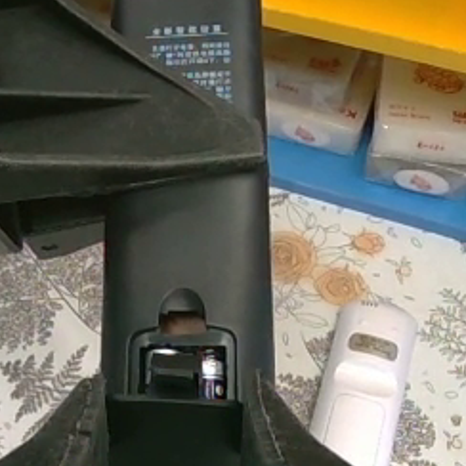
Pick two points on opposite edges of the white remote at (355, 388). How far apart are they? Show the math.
Physical size ~ 4.3 cm
Endpoints: (324, 382), (403, 398)
Size in pixels = sqrt((403 - 324)**2 + (398 - 382)**2) = 81 px
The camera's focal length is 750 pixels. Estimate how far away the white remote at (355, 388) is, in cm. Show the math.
Distance = focal length * physical size / size in pixels = 750 * 4.3 / 81 = 39.8 cm
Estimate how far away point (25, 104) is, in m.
0.201
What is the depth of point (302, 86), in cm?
47.9
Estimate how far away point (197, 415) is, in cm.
14.4
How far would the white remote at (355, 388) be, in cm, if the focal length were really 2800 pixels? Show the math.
Distance = focal length * physical size / size in pixels = 2800 * 4.3 / 81 = 148.6 cm
